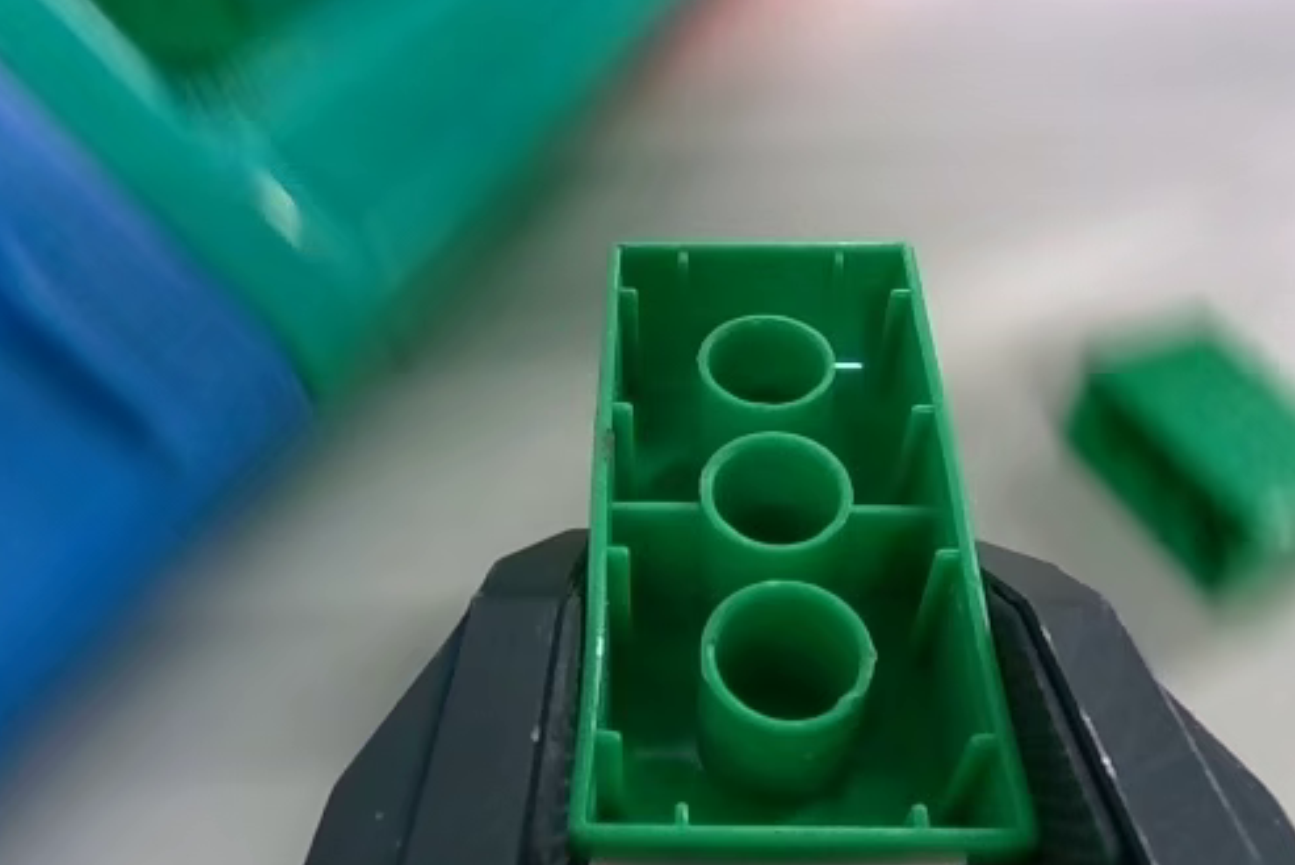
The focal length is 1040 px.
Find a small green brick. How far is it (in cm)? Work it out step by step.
Position in the image: (1230, 466)
Edge pixels: (1140, 521), (1283, 385)
Span in pixels = √((1283 − 1140)² + (521 − 385)²) = 197 px
Actual span ≈ 2.5 cm
Distance from the camera = focal length × actual span ÷ span in pixels = 1040 × 2.5 ÷ 197 = 13.2 cm
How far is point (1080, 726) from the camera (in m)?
0.065
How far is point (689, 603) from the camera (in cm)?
9.0
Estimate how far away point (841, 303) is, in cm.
10.3
